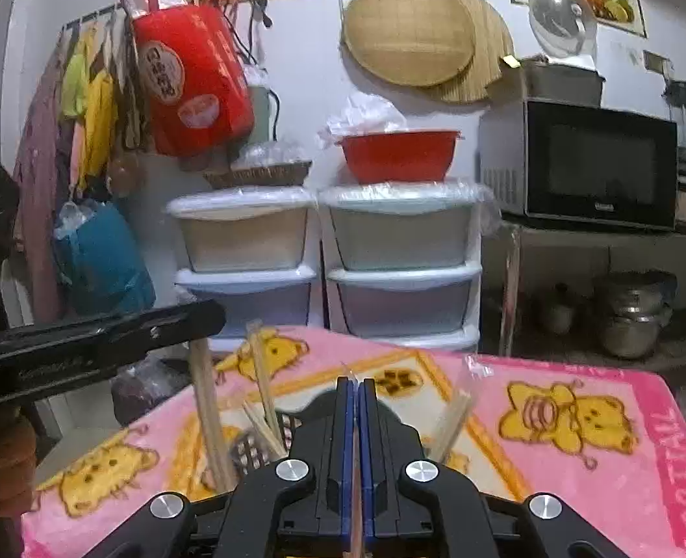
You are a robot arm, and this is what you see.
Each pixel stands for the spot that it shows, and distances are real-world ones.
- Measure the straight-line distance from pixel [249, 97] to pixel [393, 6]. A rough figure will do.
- Around 50 centimeters.
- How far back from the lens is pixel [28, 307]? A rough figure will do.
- Around 114 centimeters.
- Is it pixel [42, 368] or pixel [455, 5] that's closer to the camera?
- Pixel [42, 368].
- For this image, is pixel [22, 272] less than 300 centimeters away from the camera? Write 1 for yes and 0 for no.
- 1
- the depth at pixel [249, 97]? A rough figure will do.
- Around 97 centimeters.
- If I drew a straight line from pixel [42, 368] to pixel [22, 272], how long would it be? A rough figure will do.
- Around 145 centimeters.
